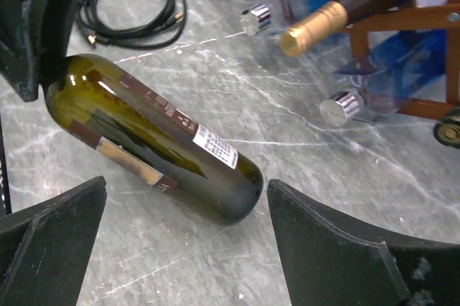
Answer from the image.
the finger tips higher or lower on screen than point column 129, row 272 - higher
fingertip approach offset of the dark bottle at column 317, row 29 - 7.3 inches
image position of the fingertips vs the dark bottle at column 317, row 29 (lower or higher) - lower
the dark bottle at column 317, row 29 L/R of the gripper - right
